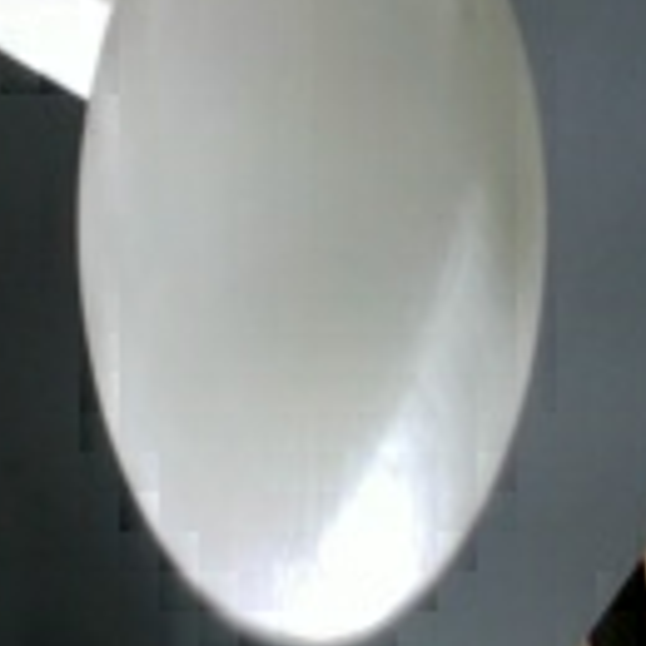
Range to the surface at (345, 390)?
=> 91 millimeters
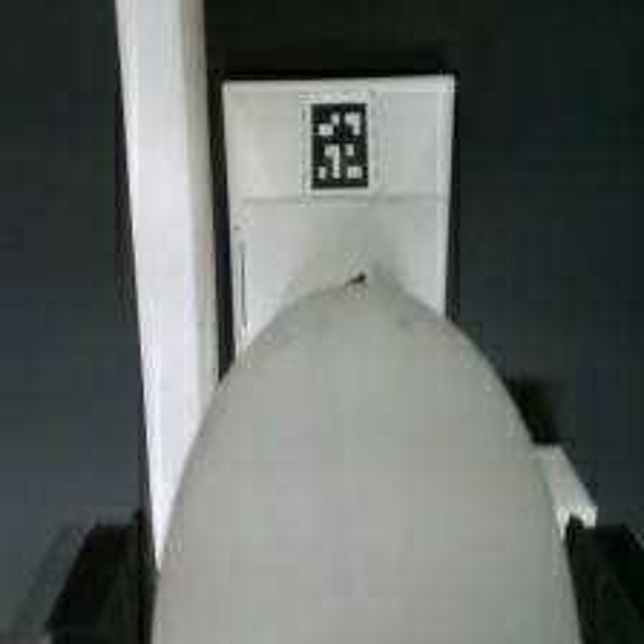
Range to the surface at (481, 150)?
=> 177 millimeters
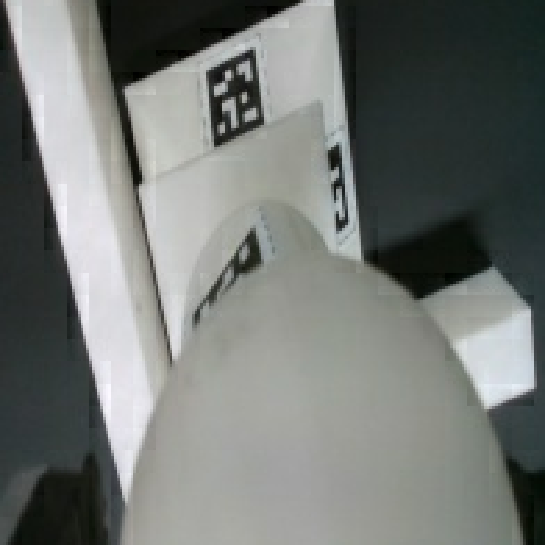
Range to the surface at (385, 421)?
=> 63 millimeters
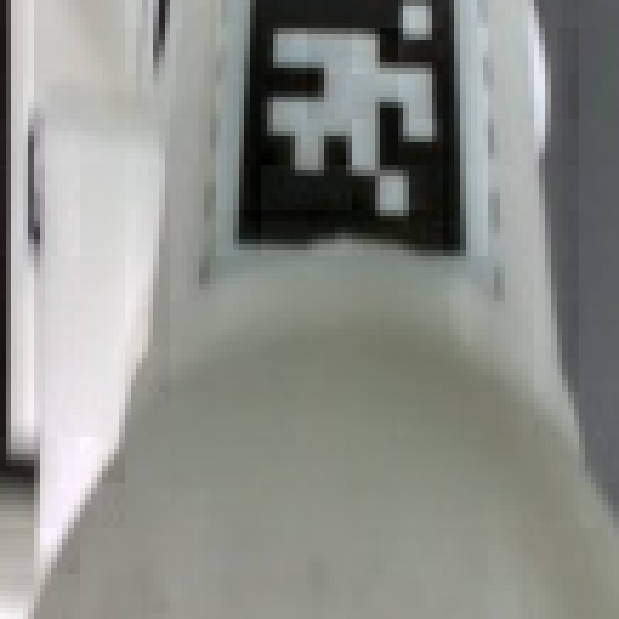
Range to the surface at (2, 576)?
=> 213 millimeters
